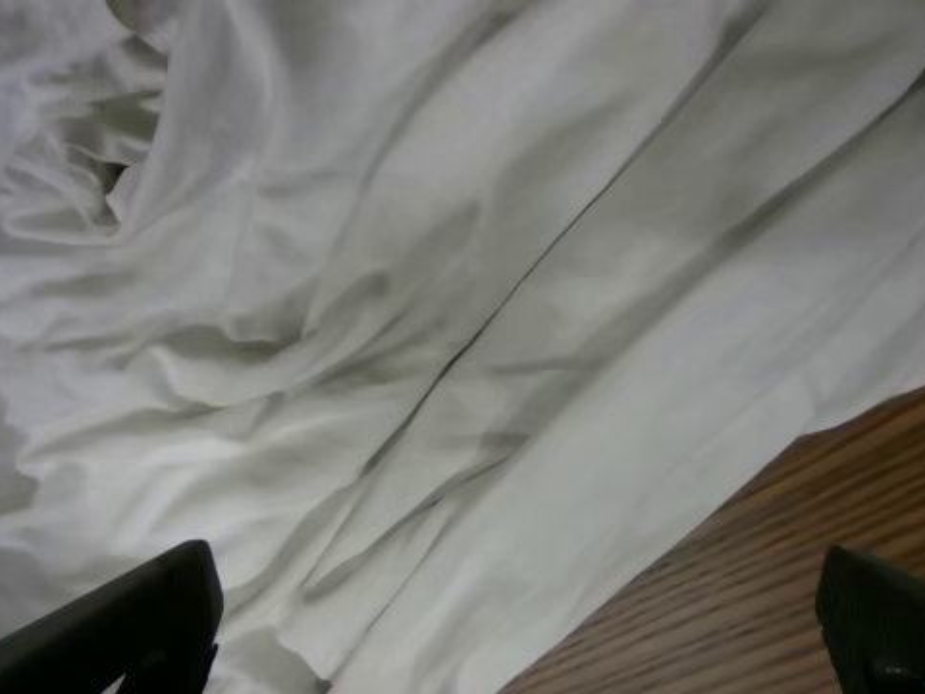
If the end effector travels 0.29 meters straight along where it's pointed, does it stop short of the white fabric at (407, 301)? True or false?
False.
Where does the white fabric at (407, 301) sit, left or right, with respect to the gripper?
left
